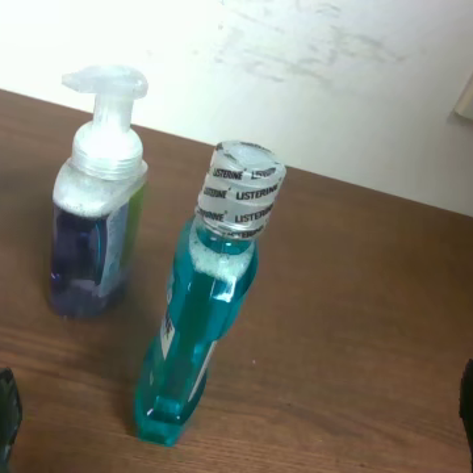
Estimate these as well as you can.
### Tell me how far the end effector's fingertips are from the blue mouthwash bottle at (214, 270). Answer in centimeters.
~9.1 cm

